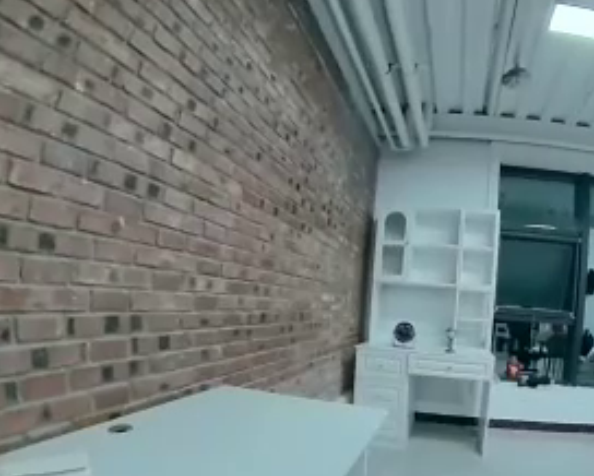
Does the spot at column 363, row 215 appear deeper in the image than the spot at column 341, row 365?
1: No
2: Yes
2

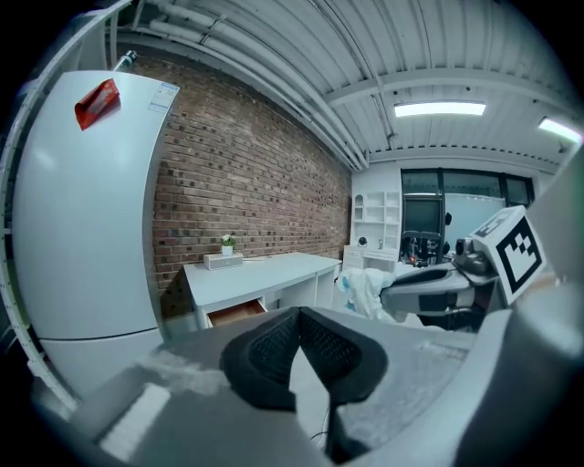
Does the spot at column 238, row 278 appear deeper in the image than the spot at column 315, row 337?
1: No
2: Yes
2

